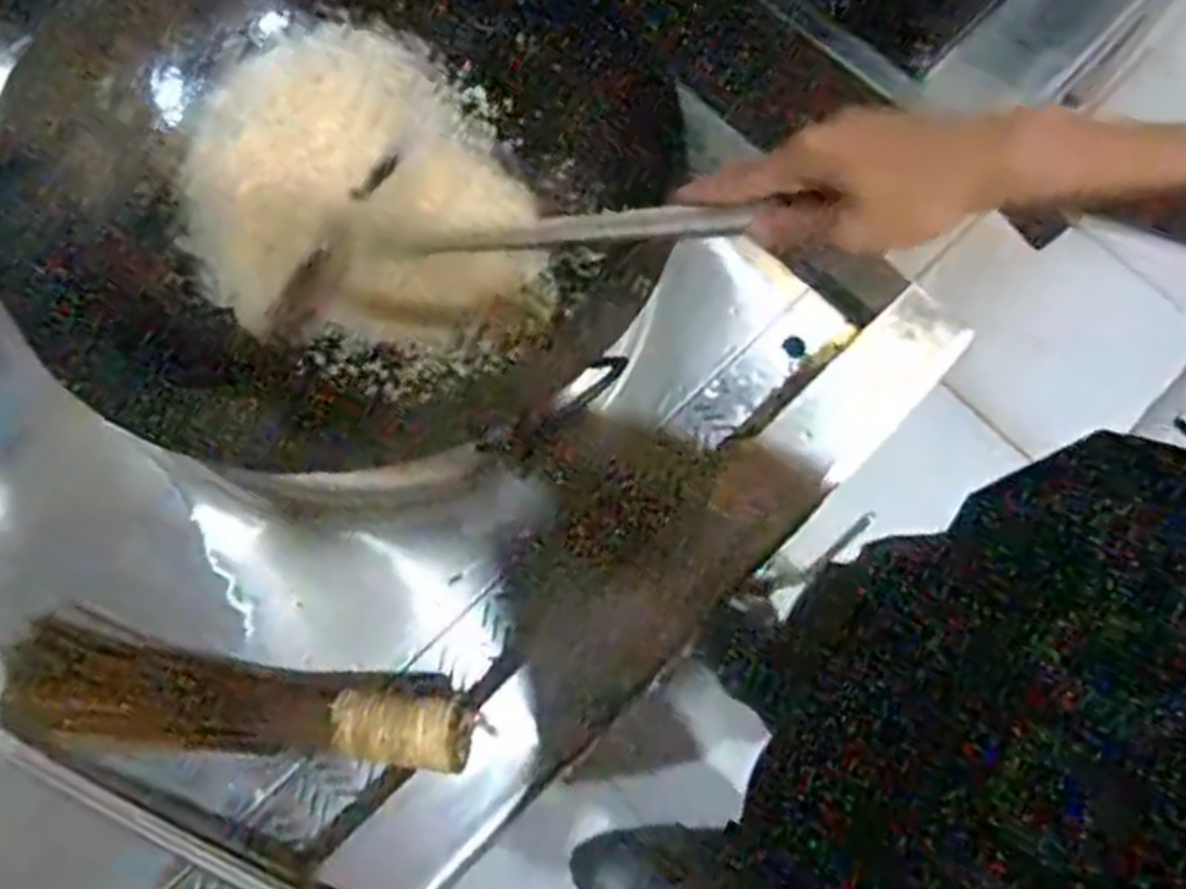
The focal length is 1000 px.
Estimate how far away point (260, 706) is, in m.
0.644
